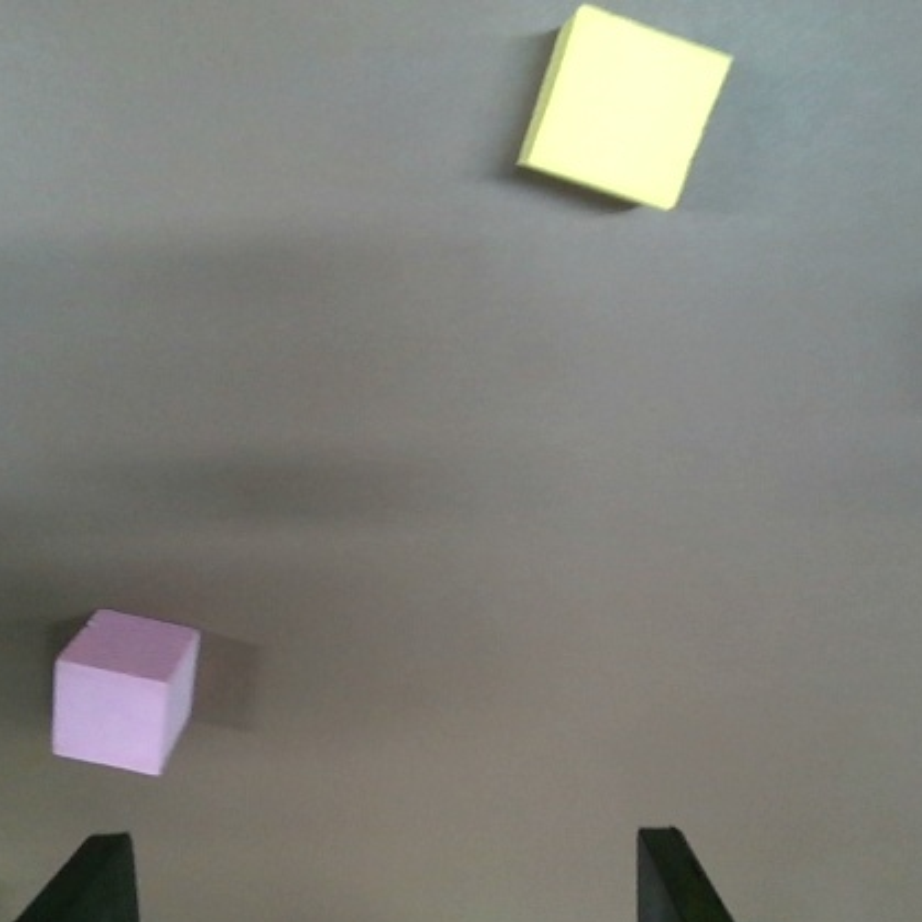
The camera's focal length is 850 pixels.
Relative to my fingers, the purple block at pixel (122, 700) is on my left.
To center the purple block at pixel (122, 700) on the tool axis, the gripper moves 6.1 in left and 2.4 in down.
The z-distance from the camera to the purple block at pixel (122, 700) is 17.5 in.
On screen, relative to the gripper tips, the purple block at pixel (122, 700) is higher.
